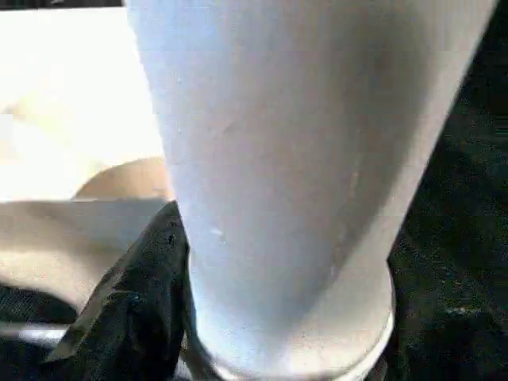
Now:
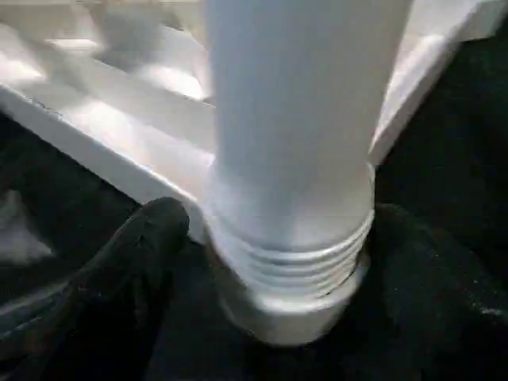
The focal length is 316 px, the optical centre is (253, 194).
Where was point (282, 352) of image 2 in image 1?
out of view
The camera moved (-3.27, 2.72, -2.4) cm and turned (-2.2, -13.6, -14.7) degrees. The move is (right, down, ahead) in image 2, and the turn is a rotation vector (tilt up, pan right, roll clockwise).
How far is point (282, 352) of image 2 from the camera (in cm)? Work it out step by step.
In image 1: out of view, so can't triangulate
Depth by eye ≈ 11.0 cm
